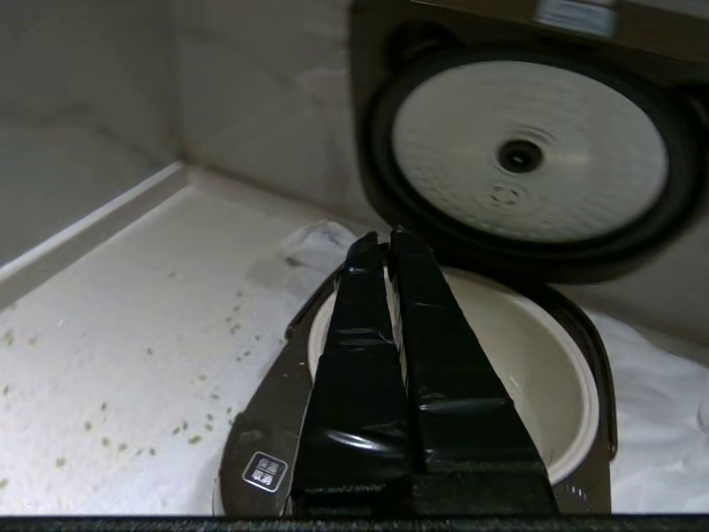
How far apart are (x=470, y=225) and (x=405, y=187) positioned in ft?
0.248

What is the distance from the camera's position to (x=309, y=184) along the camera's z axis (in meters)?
0.775

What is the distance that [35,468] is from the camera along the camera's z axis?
1.442ft

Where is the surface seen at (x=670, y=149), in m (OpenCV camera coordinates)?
(0.197, -0.073, 0.297)

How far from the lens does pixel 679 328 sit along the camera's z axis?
67.4cm

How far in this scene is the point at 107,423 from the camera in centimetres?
48.3

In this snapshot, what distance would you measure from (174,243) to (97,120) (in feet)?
0.642

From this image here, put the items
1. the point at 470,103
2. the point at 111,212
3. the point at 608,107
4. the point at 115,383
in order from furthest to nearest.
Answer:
the point at 111,212 → the point at 115,383 → the point at 470,103 → the point at 608,107

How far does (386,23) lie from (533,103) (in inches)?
4.29

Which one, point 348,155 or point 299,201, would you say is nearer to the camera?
point 348,155

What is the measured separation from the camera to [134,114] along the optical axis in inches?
27.25

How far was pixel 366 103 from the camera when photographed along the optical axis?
0.364 m

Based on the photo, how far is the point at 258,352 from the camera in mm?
576

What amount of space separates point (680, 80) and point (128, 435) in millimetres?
534

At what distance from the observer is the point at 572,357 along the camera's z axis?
41.2 centimetres

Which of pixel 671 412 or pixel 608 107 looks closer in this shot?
pixel 608 107

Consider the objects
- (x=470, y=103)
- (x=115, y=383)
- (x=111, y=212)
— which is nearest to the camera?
(x=470, y=103)

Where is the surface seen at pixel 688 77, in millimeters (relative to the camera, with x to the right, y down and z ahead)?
(178, -100, 255)

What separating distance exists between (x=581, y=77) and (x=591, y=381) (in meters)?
0.239

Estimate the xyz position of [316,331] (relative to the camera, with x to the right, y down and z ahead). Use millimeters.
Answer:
(-32, 54, 392)

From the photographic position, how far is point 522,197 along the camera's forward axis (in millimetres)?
406

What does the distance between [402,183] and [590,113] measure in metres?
0.179

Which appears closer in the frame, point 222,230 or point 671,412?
point 671,412
